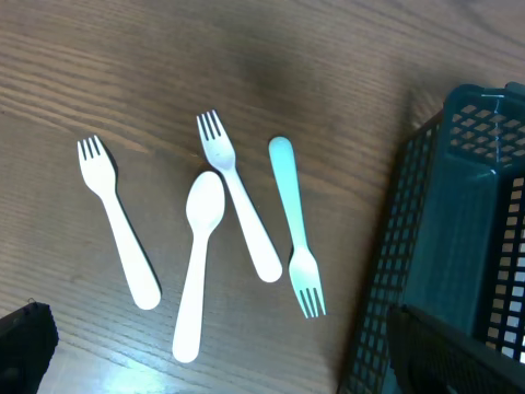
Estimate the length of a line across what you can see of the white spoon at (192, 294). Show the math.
Physical size ≈ 16.2 cm
Opposite edges: (183, 362), (210, 172)
Apparent size = √((210 − 183)² + (362 − 172)²) = 192 px
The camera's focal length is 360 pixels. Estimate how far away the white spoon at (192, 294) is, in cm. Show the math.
Depth = focal length × physical size / apparent size = 360 × 16.2 / 192 = 30.4 cm
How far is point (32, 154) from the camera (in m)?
0.313
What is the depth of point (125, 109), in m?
0.326
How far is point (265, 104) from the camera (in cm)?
33.7
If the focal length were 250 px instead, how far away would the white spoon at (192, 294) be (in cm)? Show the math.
Depth = focal length × physical size / apparent size = 250 × 16.2 / 192 = 21.1 cm
